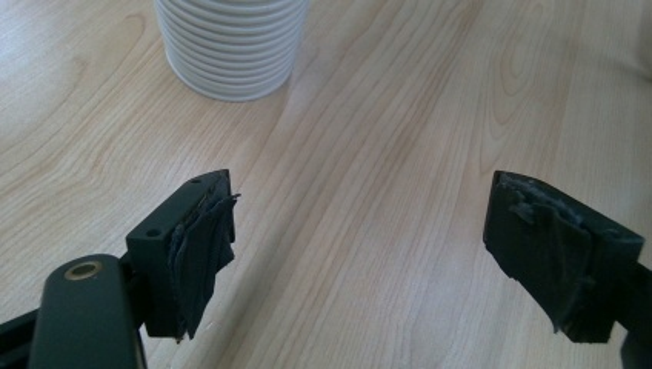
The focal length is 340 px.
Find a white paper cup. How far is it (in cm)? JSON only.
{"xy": [231, 40], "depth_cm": 14.6}
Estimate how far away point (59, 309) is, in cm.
5.5
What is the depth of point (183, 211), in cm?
7.5
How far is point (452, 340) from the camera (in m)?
0.16
